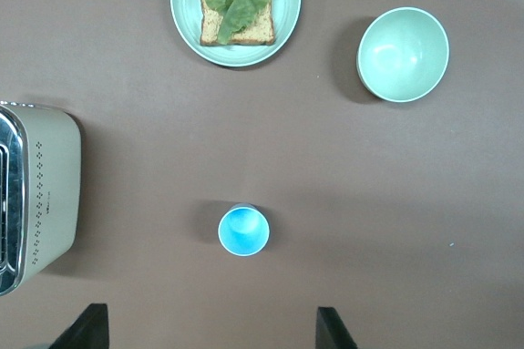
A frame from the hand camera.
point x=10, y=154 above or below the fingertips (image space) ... Above.
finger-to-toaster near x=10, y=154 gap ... 38.4 cm.
